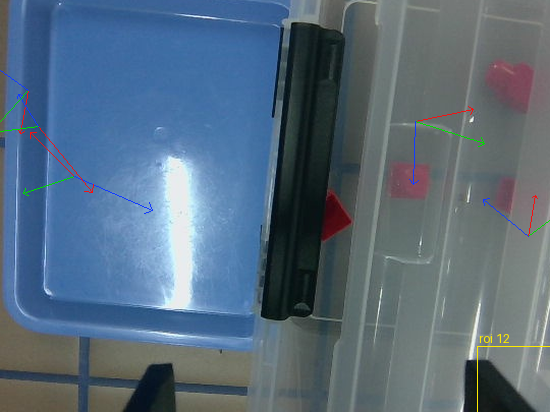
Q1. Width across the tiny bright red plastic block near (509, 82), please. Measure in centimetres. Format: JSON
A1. {"value_cm": 4.1}

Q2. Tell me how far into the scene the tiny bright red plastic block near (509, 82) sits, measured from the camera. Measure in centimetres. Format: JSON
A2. {"value_cm": 43.4}

